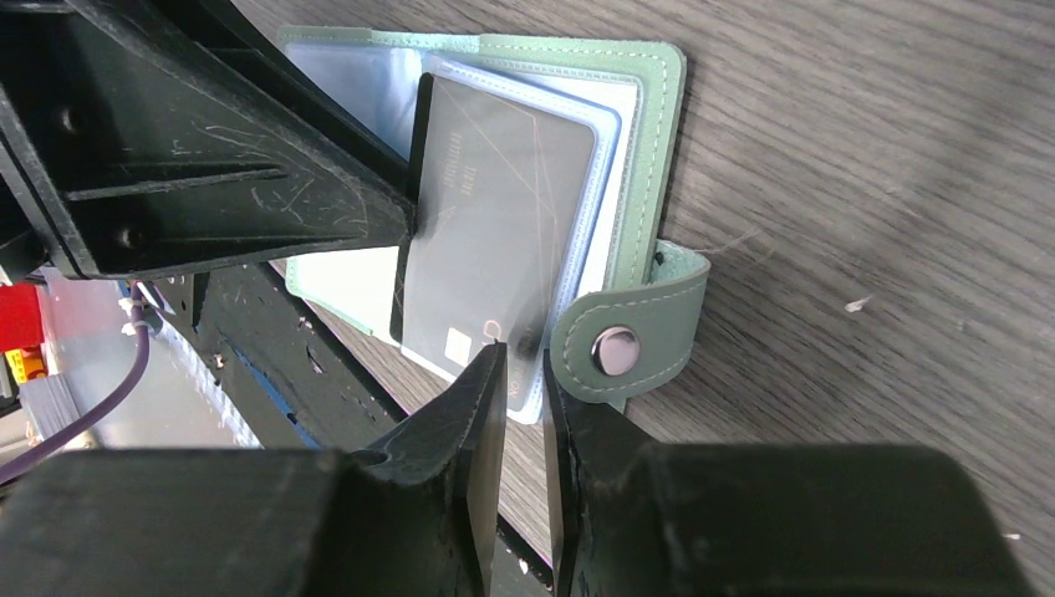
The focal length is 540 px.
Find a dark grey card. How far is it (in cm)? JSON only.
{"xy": [499, 158], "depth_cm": 14.1}
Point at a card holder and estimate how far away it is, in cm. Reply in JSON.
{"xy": [625, 332], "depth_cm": 10.8}
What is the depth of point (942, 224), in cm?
9.3
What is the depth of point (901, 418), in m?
0.10
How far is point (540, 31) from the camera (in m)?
0.13
